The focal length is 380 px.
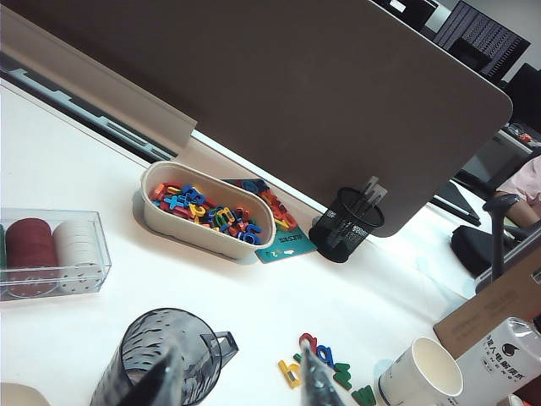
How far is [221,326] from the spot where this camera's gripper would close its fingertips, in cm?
36.4

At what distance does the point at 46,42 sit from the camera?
61.6 cm

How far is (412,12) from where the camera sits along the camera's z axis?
3517 mm

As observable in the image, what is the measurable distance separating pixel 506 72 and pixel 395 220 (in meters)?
3.659

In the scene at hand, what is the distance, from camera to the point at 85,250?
14.74 inches

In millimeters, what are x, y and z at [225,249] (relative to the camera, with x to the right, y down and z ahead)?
(-66, 62, 506)

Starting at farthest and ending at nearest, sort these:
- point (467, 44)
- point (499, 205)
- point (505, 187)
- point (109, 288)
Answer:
point (467, 44) → point (505, 187) → point (499, 205) → point (109, 288)

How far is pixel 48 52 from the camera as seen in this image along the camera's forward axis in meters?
0.623

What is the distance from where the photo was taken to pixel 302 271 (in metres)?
0.588

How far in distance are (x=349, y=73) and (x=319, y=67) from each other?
0.048 meters

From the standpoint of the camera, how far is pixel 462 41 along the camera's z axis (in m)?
3.450

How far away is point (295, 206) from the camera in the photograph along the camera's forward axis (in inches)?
28.19

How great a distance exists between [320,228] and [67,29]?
0.538 metres

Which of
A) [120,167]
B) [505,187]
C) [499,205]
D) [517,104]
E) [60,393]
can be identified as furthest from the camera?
[517,104]

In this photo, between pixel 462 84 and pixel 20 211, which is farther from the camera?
pixel 462 84

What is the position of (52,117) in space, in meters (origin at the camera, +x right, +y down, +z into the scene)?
(-0.320, -0.120, 0.555)

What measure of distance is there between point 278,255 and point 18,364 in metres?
0.349

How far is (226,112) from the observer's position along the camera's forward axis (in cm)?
66.5

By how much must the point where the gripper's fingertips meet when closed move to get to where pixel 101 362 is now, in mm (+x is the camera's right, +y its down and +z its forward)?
(-147, 107, 250)

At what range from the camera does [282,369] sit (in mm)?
436

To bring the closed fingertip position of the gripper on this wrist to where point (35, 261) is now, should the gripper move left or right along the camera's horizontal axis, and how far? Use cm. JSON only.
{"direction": "left", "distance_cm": 20.2}

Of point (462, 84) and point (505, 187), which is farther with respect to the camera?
point (505, 187)

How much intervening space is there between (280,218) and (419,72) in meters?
0.310

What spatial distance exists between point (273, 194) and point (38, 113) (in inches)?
14.78

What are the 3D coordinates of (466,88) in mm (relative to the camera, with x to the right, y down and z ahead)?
(285, -169, 576)

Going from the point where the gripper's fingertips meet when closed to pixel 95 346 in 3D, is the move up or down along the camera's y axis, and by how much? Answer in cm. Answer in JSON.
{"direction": "down", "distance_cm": 9.5}

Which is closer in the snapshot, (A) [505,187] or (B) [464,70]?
(B) [464,70]
